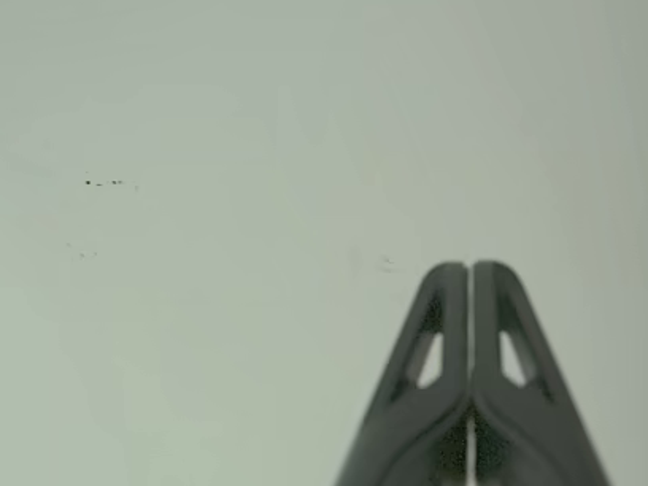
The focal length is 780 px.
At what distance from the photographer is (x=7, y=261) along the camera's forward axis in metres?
0.62

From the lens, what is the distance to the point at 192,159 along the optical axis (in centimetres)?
55.4

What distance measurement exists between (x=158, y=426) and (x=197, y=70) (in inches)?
12.24

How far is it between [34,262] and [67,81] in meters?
0.15

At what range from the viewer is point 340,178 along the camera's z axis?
54.6cm

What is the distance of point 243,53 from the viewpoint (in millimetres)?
510

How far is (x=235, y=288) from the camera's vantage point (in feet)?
1.96

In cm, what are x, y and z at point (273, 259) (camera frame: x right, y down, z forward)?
(-3.6, 1.2, 58.9)

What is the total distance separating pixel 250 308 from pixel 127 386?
12.7cm

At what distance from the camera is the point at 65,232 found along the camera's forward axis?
0.60 m

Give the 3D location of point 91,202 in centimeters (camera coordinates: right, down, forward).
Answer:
(-16.2, -2.9, 58.3)

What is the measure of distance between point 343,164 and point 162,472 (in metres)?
0.34

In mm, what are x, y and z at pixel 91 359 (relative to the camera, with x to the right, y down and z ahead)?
(-181, 92, 649)

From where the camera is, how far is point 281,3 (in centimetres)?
49.0

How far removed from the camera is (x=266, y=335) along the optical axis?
622 mm

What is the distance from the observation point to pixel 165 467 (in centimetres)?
69.7
